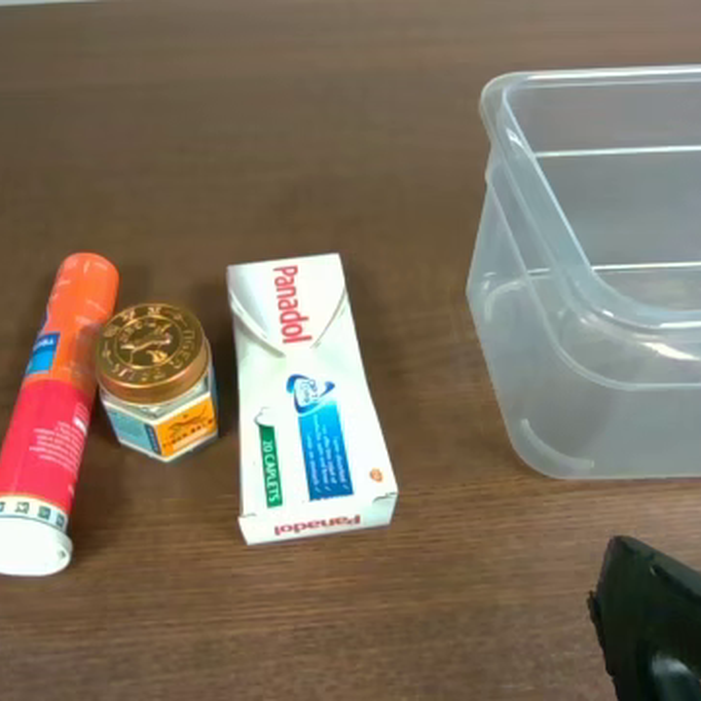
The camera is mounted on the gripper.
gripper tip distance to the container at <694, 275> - 301 mm
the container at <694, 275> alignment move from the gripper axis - right 197 mm, down 31 mm
